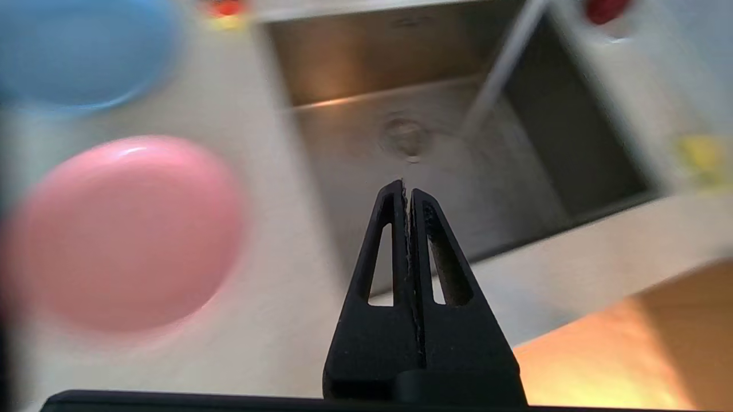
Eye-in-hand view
In this image, the depth of the pink plate near (123, 232) is roughly 367 mm.
In this image, the depth of the sink near (355, 86) is roughly 675 mm.
In this image, the depth of the point at (372, 22) is roughly 567 mm.
